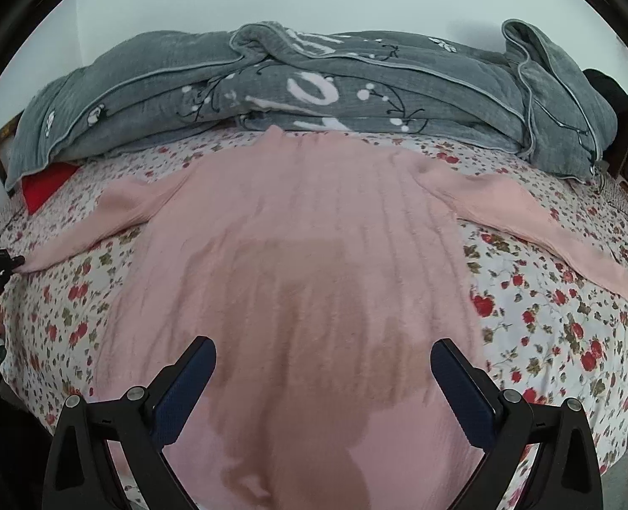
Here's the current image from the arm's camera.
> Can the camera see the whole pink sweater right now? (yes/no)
Yes
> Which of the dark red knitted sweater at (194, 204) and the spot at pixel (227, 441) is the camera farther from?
This image doesn't seem to have a dark red knitted sweater in it.
